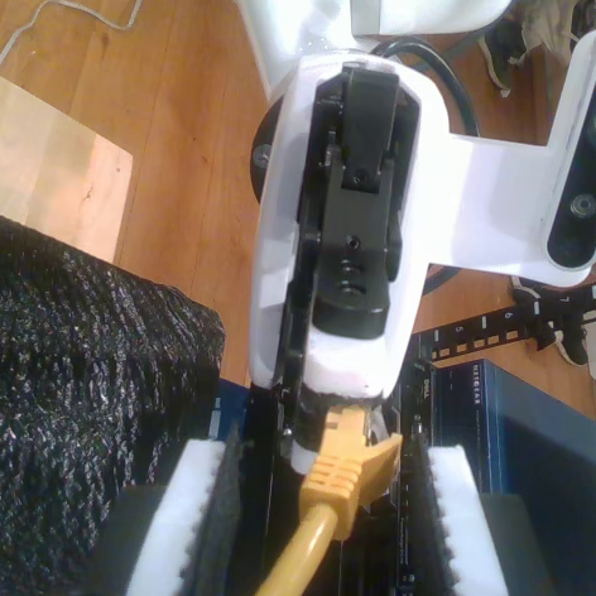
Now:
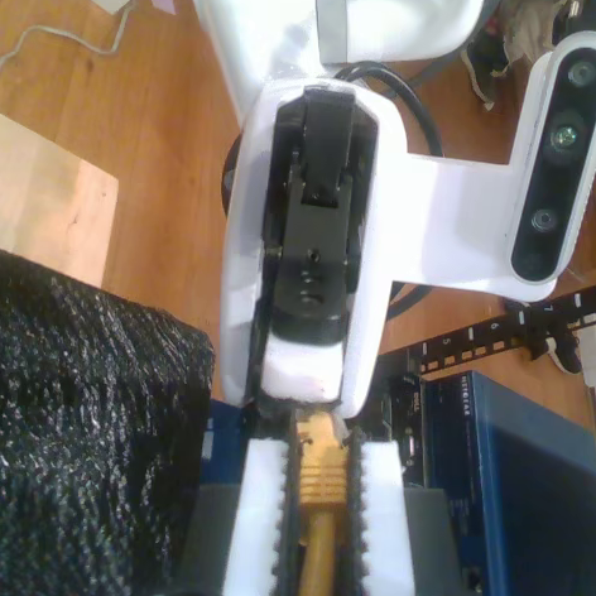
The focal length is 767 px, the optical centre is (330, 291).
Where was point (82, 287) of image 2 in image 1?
[95, 262]
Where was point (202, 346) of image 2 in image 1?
[212, 325]
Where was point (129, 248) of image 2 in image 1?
[140, 224]
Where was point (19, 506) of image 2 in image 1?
[25, 479]
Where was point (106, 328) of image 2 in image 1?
[117, 304]
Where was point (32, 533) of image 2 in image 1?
[37, 506]
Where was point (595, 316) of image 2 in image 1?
out of view
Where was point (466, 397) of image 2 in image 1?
[477, 385]
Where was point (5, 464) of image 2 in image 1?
[13, 436]
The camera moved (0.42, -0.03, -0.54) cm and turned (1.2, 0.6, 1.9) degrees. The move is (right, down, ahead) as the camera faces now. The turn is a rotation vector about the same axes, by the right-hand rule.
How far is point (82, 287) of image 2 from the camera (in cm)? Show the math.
Same point in image 1: (95, 262)
Lens distortion: small
Without the rotation = (95, 262) rotated by (-1.2, -0.6, -1.9) degrees = (86, 286)
Parallax in x = 86 - 82 = 4 px, too small to triangulate
Depth by eye ≈ 61.1 cm
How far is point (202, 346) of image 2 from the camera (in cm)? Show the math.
Same point in image 1: (212, 325)
Lens distortion: small
Without the rotation = (212, 325) rotated by (-1.2, -0.6, -1.9) degrees = (205, 345)
Parallax in x = 205 - 202 = 3 px, too small to triangulate
Depth by eye ≈ 69.1 cm
